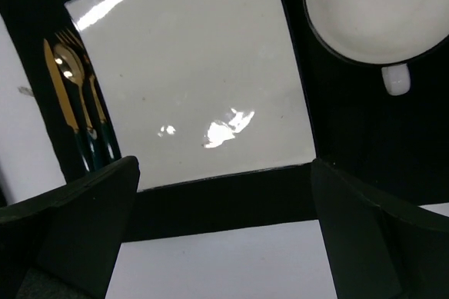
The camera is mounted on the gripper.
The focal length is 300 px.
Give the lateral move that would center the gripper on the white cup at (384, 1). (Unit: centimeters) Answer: The lateral move that lines the hand up with the white cup at (384, 1) is 11.8 cm right.
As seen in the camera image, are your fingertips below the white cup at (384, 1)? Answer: Yes.
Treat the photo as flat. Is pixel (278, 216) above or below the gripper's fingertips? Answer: Pixel (278, 216) appears below the gripper's fingertips in the photo.
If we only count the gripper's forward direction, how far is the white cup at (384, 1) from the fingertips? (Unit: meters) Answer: The approach-axis offset between the TCP and the white cup at (384, 1) is 0.137 m.
